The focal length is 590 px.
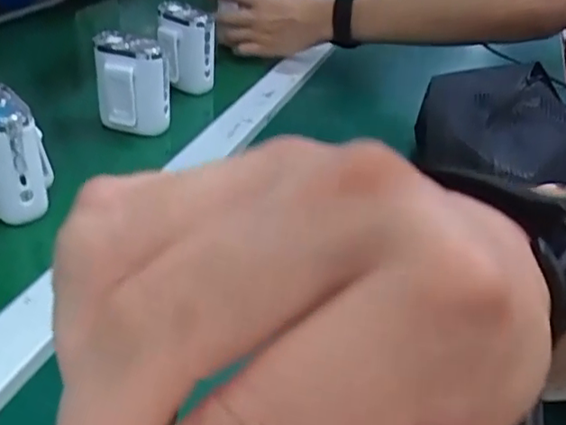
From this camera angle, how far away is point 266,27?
730 mm

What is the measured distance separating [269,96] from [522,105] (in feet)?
0.871

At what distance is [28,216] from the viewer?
430mm

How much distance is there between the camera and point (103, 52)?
0.528m

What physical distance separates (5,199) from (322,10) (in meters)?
0.415

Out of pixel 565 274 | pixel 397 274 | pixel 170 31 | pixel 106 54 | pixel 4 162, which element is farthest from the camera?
pixel 170 31

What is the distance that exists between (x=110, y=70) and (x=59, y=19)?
47.8 centimetres

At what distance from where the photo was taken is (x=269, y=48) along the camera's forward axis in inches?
30.14

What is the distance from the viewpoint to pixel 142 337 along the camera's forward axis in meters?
0.087

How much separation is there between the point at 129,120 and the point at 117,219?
1.557ft

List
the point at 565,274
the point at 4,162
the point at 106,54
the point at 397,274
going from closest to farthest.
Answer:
1. the point at 397,274
2. the point at 565,274
3. the point at 4,162
4. the point at 106,54

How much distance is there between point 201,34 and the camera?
2.046ft

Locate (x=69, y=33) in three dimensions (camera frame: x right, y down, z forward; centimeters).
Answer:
(-34.5, -28.9, 94.8)

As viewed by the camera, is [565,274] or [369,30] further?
[369,30]

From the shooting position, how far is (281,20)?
2.402 feet

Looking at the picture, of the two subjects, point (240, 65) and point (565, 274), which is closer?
point (565, 274)

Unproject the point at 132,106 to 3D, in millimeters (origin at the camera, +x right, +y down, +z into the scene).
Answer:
(-140, -97, 543)

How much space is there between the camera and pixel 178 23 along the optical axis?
61.7 cm

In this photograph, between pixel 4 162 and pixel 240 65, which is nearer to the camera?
pixel 4 162

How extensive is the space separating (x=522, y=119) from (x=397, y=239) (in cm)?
44.2

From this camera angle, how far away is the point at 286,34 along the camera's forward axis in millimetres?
734

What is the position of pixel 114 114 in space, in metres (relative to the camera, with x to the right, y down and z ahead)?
(-0.159, -0.093, 0.554)
